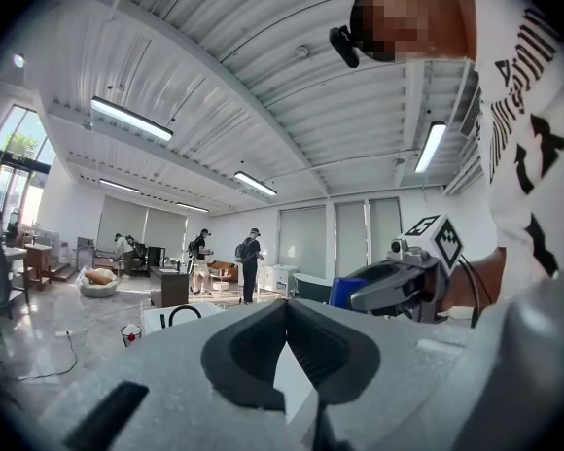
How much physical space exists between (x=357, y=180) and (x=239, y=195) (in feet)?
11.24

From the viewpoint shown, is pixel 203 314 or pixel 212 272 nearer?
pixel 203 314

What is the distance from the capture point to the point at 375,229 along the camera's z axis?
3341 mm

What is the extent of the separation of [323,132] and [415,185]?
263.1cm

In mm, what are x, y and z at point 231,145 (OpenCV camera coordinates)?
(-853, -1368, 2262)

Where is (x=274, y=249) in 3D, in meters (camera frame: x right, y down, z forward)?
(-0.231, 0.749, 4.562)

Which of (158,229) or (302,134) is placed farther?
(158,229)

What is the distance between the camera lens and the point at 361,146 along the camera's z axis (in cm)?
209.5

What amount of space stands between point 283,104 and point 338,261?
3.61 m

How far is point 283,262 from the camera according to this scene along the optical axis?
448.4 cm

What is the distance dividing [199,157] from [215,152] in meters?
0.42

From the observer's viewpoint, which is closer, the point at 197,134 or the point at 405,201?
the point at 197,134

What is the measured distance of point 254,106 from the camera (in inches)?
54.12

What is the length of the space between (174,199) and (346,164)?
18.614 feet

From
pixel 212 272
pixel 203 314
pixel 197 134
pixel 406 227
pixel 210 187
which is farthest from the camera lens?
pixel 212 272

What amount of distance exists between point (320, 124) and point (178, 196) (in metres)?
4.62

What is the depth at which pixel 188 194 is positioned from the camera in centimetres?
441.8

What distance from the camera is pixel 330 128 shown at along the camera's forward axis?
1.84 m

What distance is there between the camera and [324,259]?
3.87 meters

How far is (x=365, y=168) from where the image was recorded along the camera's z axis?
2.72 m

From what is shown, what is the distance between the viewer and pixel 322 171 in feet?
9.94

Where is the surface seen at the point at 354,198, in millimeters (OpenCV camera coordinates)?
(1925, -721, 3639)

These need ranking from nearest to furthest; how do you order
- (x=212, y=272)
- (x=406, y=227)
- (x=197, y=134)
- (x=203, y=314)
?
(x=203, y=314) < (x=197, y=134) < (x=406, y=227) < (x=212, y=272)
